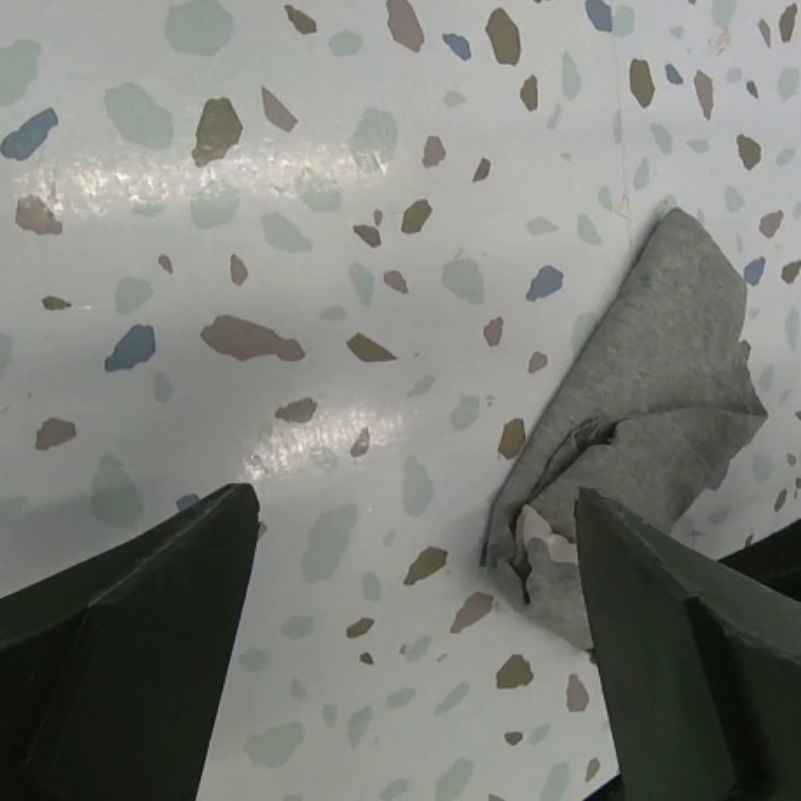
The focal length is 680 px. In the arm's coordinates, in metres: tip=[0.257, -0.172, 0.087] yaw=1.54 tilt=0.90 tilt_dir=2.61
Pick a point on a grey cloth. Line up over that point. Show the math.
Grey cloth: pixel (657, 407)
Spot straight below the gripper: (295, 446)
Offset right in the image ≈ 0.166 m
Offset up in the image ≈ 0.003 m
Image right, in the arm's axes = (cos(yaw), sin(yaw)) = (cos(1.54), sin(1.54)) = (0.031, 1.000)
Image up, in the arm's axes = (-sin(yaw), cos(yaw)) = (-1.000, 0.031)
Move = offset right × image right + offset up × image up = 0.166 × (0.031, 1.000) + 0.003 × (-1.000, 0.031) = (0.002, 0.166) m
New position = tip + move = (0.257, -0.172) + (0.002, 0.166) = (0.259, -0.006) m
Length of the move = √(0.002² + 0.166²) = 0.166 m
Already lined up (within 0.02 m)? 0.166 ≥ 0.02, so no
